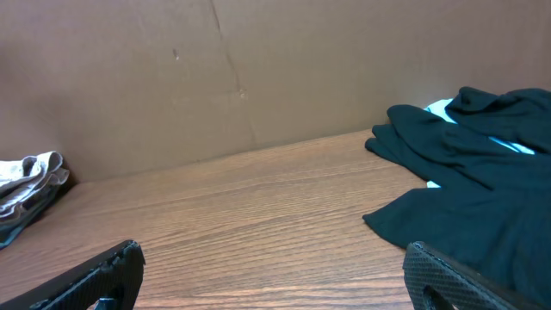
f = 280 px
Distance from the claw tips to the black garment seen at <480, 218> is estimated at 307 mm.
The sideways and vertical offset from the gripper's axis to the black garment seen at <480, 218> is 224 mm to the right and 117 mm down.
